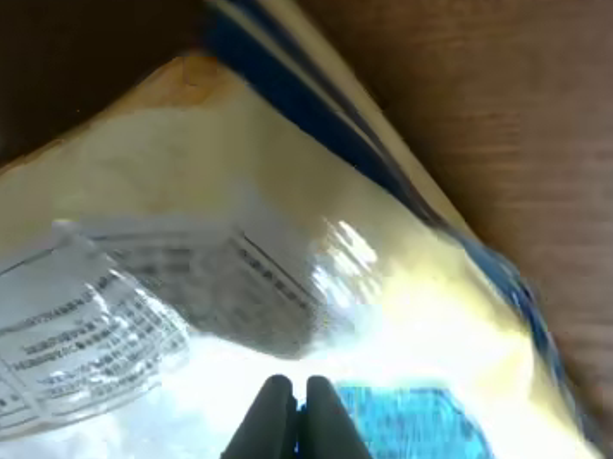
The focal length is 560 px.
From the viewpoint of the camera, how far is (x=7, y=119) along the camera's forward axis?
145 millimetres

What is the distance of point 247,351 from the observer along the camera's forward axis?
0.12 metres

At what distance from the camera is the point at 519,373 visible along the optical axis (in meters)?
0.12

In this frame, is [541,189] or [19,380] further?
[19,380]

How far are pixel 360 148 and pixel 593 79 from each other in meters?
0.04

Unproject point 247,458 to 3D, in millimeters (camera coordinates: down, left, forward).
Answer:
(27, 7, 67)

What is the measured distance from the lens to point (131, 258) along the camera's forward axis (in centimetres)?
11.9

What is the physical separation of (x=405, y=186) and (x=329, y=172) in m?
0.01

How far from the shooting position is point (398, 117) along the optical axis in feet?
0.37

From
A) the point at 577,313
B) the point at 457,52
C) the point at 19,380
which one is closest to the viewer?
the point at 457,52

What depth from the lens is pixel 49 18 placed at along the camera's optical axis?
0.12 metres

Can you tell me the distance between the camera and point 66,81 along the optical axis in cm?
13.3

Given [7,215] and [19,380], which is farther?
[19,380]

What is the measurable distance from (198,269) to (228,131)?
0.03 metres

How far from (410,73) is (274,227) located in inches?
1.57

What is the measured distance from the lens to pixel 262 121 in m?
0.10

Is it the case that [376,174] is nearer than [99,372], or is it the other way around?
[376,174]

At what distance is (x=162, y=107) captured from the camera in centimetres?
10.8

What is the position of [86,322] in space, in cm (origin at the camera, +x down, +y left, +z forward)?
(2.2, 5.1, 13.1)

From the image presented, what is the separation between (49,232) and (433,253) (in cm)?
8.2

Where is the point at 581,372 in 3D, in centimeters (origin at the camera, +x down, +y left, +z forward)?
(3.2, -6.3, 13.0)

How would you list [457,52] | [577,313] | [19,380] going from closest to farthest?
[457,52]
[577,313]
[19,380]
